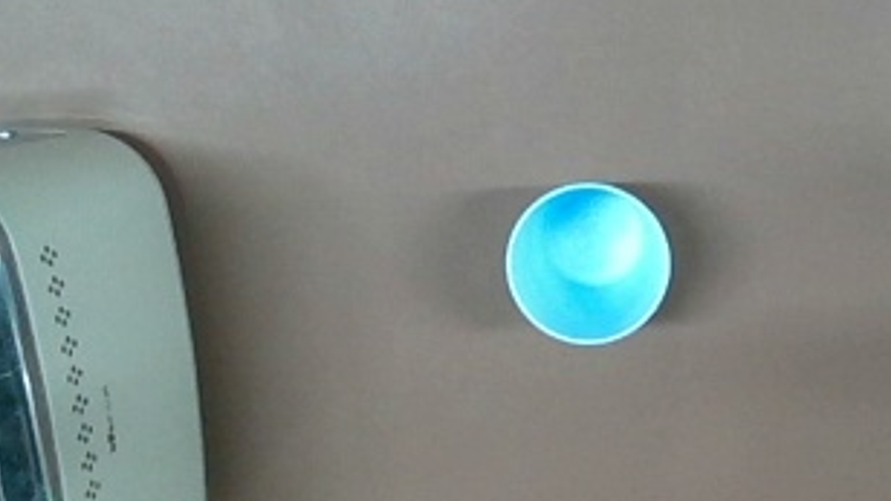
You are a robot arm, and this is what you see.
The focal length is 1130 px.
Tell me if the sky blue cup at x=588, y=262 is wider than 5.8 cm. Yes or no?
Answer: Yes.
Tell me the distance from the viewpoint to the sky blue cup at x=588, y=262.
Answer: 60.5 cm.
